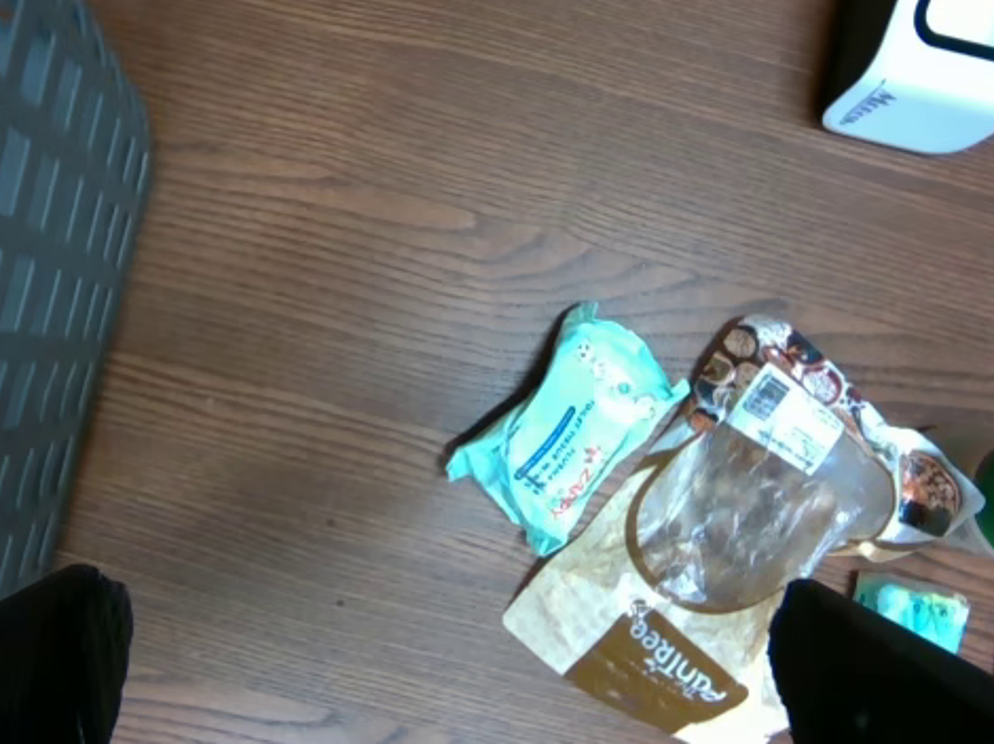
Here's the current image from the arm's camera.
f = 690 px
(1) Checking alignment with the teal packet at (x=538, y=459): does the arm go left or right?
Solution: right
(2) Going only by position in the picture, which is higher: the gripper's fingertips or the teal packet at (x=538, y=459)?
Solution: the teal packet at (x=538, y=459)
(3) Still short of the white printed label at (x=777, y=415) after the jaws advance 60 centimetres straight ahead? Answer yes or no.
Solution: no
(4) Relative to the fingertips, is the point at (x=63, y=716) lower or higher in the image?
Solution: lower
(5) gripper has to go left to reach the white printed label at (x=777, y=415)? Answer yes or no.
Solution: no
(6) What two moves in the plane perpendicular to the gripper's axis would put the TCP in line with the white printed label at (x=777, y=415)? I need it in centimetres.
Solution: right by 17.2 and down by 10.7
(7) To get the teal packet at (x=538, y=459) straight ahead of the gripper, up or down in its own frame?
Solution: down
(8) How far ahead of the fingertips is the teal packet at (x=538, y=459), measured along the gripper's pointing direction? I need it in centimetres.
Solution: 22.5
